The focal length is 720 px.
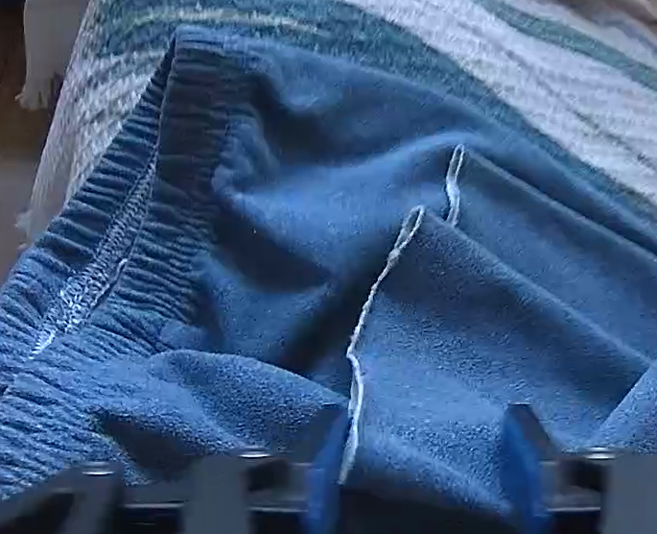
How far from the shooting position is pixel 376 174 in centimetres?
22.8

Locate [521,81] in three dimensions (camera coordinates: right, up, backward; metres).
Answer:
(0.081, 0.079, -0.290)

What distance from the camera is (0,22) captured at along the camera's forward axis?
68.3cm

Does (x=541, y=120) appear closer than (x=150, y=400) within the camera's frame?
No

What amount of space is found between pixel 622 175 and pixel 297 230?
0.166 metres

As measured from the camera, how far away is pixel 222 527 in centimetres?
8.3

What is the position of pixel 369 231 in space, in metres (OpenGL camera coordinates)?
(0.012, 0.010, -0.213)

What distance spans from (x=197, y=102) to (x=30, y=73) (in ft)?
1.156

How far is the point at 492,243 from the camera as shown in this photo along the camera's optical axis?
0.228 meters

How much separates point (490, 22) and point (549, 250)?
124 millimetres

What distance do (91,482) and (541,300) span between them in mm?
155

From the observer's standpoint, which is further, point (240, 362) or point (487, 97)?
point (487, 97)

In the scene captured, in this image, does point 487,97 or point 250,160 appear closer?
point 250,160

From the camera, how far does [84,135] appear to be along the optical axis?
0.889ft

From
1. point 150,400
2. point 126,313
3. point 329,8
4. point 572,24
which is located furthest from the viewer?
point 572,24

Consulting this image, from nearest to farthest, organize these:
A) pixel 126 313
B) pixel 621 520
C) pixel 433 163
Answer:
pixel 621 520 < pixel 126 313 < pixel 433 163

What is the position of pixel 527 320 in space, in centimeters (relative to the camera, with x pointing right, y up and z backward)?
(6.0, -1.6, -21.1)

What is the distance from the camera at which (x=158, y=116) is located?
0.221 metres

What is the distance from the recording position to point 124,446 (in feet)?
0.516

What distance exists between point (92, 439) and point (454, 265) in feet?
0.372

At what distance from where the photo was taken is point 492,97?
0.900 feet

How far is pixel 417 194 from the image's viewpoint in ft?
0.747

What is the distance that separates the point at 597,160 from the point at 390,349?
15.7 cm
